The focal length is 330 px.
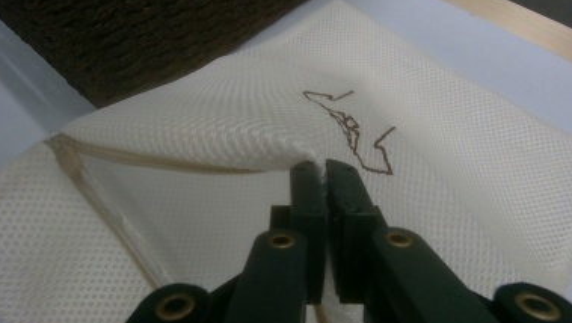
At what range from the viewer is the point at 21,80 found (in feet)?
0.962

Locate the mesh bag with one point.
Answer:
[198, 126]

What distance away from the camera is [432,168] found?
0.218m

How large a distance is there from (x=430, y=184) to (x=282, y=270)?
17.5 centimetres

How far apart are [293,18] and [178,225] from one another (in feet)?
0.780

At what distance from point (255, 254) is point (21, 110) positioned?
12.11 inches

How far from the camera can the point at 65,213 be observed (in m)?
0.173

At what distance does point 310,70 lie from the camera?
270mm

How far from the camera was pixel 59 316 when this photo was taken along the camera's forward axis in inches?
5.68

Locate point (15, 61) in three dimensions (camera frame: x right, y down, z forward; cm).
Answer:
(-24.9, -9.2, 30.4)

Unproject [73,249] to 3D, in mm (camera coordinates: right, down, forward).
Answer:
(-108, 45, 167)

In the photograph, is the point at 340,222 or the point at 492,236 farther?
the point at 492,236

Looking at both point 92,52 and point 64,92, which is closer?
point 92,52

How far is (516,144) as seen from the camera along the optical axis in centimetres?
25.2

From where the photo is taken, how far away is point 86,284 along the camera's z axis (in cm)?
16.1

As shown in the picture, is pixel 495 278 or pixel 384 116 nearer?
pixel 495 278

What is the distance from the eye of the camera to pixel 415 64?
28.8 centimetres

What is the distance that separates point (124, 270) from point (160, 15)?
171mm
